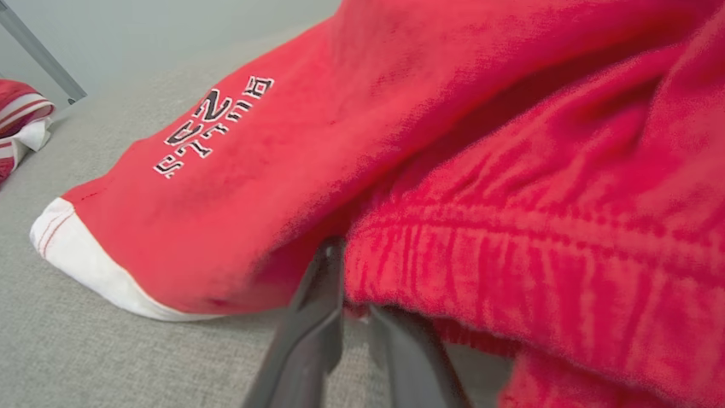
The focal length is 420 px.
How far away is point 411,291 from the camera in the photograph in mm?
77

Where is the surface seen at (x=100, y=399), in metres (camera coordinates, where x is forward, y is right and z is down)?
(0.144, -0.094, 0.071)

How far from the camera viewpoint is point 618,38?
0.07 meters

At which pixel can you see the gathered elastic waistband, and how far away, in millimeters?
[605, 290], 61 millimeters

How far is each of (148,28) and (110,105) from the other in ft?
1.64

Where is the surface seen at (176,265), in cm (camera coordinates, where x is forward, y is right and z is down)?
(14.1, -6.4, 2.1)

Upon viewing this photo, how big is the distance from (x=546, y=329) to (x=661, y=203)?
25 mm

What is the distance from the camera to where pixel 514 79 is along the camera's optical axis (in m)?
0.08

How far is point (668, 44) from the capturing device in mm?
75

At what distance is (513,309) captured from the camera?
0.221 feet

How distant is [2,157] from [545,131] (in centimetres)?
46.9

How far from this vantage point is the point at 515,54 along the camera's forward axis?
0.08 meters

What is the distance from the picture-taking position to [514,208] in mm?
71

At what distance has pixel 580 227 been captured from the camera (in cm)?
6.5

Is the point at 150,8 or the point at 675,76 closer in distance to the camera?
the point at 675,76

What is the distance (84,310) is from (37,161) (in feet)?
0.86

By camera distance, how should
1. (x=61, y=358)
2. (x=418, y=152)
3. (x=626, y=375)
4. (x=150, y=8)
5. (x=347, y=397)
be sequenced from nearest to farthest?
(x=626, y=375)
(x=418, y=152)
(x=347, y=397)
(x=61, y=358)
(x=150, y=8)

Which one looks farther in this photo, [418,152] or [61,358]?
[61,358]
